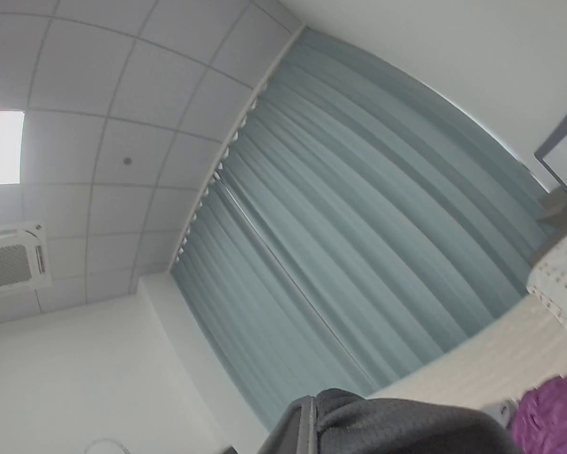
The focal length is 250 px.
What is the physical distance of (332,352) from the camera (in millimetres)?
1728

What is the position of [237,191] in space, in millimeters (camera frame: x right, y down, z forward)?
(-452, -351, 2417)

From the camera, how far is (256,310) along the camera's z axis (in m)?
2.250

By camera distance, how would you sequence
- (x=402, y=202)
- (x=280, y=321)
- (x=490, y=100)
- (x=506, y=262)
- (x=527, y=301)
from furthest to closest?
(x=280, y=321)
(x=402, y=202)
(x=506, y=262)
(x=490, y=100)
(x=527, y=301)

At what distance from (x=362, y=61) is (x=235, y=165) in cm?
144.0

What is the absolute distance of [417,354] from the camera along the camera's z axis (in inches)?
51.84

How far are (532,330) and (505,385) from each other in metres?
0.264

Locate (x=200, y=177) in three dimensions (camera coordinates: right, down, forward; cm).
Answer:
(-88.7, -54.2, 262.1)

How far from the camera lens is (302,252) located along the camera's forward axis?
1916 mm

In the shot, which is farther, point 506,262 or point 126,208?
point 126,208

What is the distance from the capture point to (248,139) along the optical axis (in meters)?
2.314

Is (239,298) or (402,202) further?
(239,298)

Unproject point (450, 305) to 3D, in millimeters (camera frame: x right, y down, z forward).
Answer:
(1007, 440, 1219)

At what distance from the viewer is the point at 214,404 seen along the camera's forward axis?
223.8 centimetres

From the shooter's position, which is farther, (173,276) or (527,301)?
(173,276)

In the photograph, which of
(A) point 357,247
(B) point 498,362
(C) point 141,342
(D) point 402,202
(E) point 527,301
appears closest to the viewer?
(B) point 498,362

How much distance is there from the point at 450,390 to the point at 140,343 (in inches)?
129.18

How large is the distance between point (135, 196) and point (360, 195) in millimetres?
2041

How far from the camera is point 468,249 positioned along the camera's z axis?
1.182 m

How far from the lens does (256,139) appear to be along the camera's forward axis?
7.379 feet

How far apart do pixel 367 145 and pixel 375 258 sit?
769mm

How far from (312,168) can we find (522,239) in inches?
57.77

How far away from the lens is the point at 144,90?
1.655 meters
